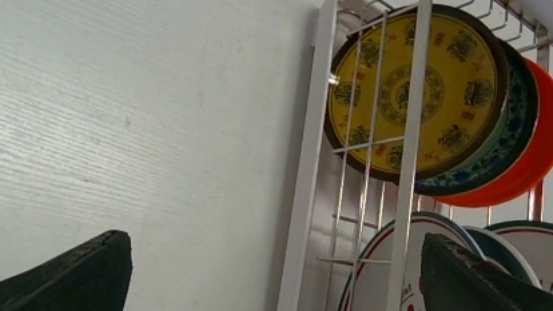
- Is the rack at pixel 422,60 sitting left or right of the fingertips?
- Right.
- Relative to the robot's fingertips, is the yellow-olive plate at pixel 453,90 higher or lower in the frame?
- Higher.
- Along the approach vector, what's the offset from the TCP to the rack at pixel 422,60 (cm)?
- 21.6 cm.
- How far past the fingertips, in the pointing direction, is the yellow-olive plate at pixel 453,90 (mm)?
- 239 mm.
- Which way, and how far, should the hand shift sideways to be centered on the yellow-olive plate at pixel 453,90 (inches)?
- Right: 5.2 in.
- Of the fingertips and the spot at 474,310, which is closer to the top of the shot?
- The fingertips.
